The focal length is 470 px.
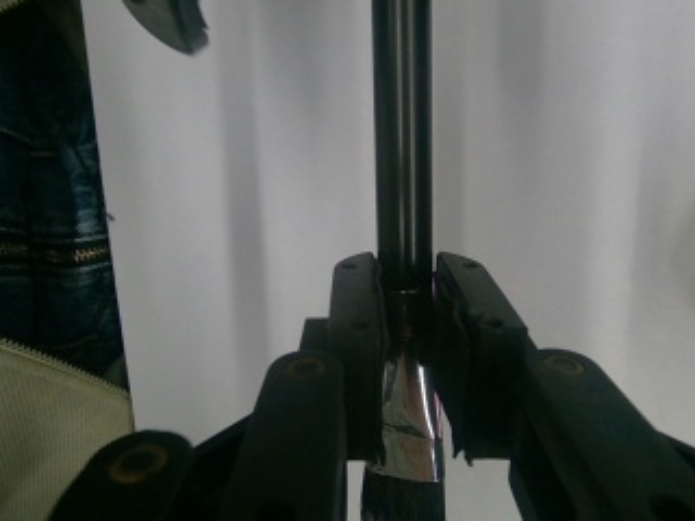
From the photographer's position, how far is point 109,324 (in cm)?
26.7

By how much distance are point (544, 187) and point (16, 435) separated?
0.265 meters

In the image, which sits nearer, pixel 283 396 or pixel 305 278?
pixel 283 396

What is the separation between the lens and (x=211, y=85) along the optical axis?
0.189m

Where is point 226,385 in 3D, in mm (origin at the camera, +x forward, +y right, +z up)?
(213, -54, -56)

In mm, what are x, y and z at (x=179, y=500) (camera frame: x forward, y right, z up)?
(51, -18, -26)

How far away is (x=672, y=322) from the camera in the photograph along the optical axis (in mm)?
215

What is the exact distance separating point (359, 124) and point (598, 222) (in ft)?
0.374

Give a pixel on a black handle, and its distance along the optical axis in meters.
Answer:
[402,131], 0.077 meters

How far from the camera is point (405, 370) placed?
0.283 feet

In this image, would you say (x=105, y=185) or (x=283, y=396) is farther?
(x=105, y=185)

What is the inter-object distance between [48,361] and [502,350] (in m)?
0.210

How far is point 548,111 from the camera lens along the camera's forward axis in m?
0.195

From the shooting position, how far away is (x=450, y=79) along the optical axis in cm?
19.2

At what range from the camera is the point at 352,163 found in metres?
0.197

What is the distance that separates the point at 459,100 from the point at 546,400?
159 mm

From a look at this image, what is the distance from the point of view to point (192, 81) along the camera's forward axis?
0.618 feet

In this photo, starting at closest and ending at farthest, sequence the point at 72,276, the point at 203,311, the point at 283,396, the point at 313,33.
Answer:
the point at 283,396 → the point at 313,33 → the point at 203,311 → the point at 72,276
